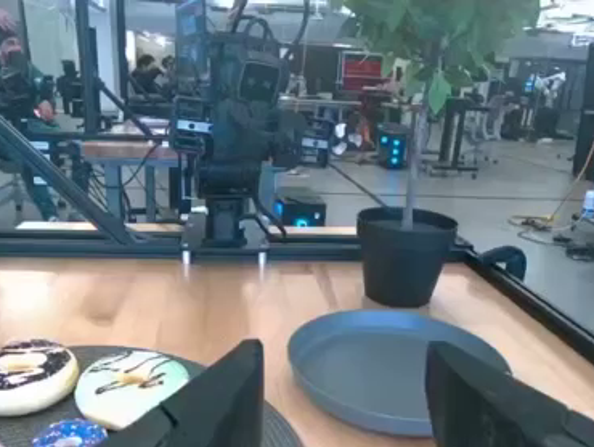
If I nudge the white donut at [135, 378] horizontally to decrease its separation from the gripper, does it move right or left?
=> Right
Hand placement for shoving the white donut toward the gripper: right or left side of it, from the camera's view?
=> Left
